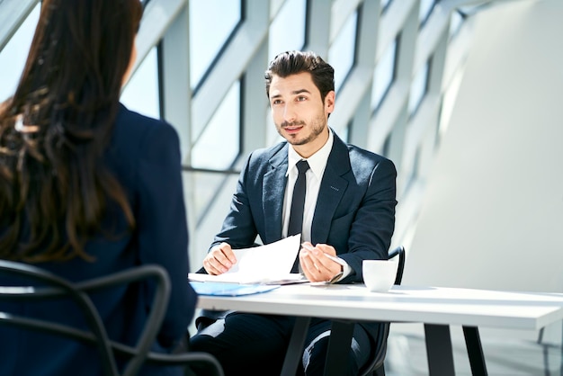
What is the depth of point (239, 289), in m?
1.692
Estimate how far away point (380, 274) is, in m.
1.785
